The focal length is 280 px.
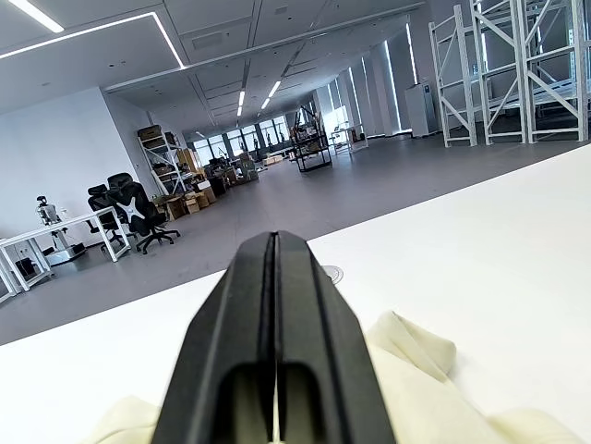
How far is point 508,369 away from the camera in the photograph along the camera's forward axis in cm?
20.2

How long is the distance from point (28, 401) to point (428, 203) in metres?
0.742

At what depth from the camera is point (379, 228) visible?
0.557 meters

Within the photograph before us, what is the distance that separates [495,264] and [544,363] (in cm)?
16.3

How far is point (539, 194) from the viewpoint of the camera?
50.6cm

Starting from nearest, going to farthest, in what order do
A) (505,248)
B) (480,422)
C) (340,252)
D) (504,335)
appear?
1. (480,422)
2. (504,335)
3. (505,248)
4. (340,252)

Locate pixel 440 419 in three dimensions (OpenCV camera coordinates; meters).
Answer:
(0.081, 0.104, 0.158)

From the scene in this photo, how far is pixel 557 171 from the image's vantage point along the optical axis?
1.939 feet

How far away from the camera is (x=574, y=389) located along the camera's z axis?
17.2cm

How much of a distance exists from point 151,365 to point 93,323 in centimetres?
26.5

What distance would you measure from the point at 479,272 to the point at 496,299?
2.27 inches

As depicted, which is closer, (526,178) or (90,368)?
(90,368)

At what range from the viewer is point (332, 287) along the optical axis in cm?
7.1

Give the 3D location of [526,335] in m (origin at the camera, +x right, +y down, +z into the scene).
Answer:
(0.186, 0.081, 0.225)

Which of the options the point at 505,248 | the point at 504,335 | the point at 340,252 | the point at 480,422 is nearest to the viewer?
the point at 480,422

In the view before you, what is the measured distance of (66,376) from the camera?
361 millimetres

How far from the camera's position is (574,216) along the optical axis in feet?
1.283

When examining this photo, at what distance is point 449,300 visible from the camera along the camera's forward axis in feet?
0.974

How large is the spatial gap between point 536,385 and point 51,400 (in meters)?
0.476

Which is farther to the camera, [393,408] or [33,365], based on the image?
[33,365]

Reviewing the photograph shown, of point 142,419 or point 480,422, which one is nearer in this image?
point 480,422

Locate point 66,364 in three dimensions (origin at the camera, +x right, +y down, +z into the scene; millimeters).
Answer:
(-324, 182, 392)

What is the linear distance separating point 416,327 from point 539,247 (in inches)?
9.16
